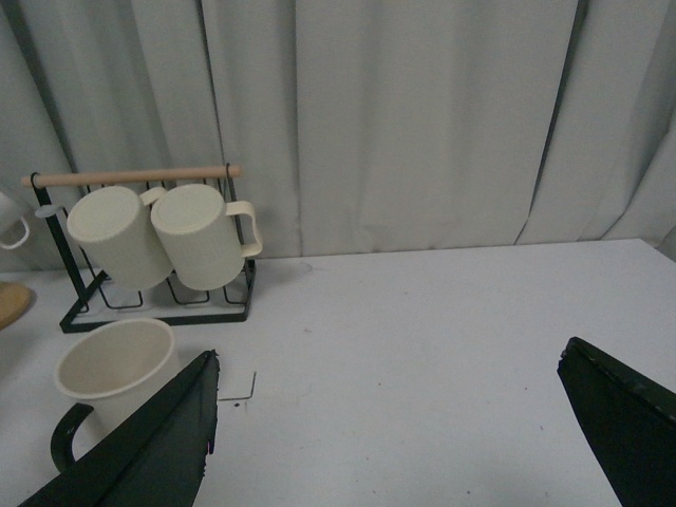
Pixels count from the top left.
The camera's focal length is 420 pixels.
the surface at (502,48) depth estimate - 48.1 cm
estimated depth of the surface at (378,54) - 47.8 cm
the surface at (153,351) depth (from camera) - 39.5 cm
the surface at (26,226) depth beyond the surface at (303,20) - 7.8 cm
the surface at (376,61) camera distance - 48.2 cm
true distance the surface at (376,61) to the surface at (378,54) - 0.8 cm
